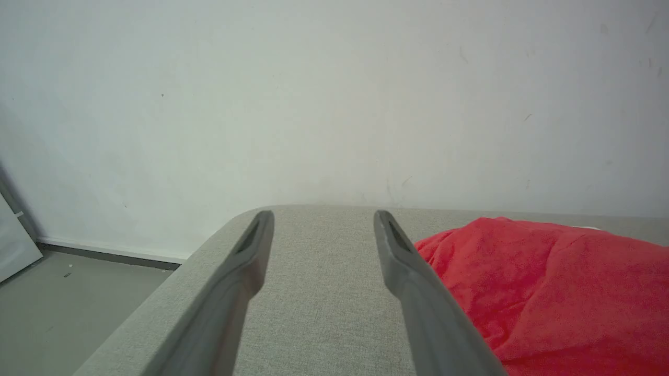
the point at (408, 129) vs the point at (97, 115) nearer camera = point at (408, 129)
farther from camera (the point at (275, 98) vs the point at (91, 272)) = point at (91, 272)
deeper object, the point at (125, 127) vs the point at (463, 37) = point at (125, 127)
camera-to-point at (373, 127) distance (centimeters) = 48.4
